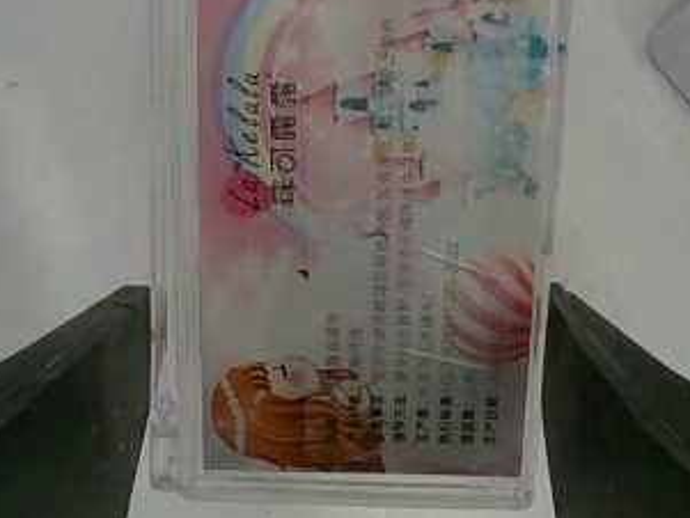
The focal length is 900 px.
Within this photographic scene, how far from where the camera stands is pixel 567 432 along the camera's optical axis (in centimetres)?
12.6

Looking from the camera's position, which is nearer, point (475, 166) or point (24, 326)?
point (475, 166)

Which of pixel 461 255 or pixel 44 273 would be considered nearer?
pixel 461 255

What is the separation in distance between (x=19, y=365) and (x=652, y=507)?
0.242 ft

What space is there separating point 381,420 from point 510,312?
0.026 metres

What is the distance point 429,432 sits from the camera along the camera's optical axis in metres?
0.140

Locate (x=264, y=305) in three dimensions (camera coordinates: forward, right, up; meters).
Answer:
(0.136, -0.012, -0.007)

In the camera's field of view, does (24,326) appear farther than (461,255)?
Yes

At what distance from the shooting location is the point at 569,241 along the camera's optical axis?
33.1cm

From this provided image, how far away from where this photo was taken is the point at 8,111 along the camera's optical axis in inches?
11.83

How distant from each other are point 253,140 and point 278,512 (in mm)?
203

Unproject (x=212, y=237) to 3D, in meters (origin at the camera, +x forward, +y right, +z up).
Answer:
(0.134, -0.019, 0.003)

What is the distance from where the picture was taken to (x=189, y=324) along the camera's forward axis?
0.453 ft

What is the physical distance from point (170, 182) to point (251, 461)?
0.046 metres

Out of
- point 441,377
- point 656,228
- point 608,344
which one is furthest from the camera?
point 656,228

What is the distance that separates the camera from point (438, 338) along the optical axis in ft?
0.446

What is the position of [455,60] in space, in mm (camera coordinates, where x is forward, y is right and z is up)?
(126, 16, 28)

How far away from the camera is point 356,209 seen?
13.1cm

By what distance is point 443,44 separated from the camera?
0.125m

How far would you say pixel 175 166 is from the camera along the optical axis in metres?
0.131

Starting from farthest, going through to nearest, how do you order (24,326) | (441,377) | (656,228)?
(656,228)
(24,326)
(441,377)

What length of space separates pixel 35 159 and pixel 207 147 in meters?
0.191

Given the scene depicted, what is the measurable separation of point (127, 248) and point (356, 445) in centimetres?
18.1
